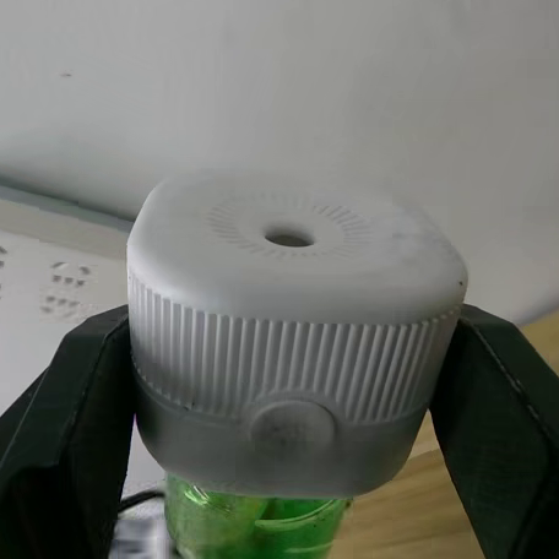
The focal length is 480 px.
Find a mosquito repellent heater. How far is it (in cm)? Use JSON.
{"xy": [289, 327], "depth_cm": 6.7}
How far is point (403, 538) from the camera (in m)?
0.351
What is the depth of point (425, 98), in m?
0.201
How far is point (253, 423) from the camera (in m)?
0.074
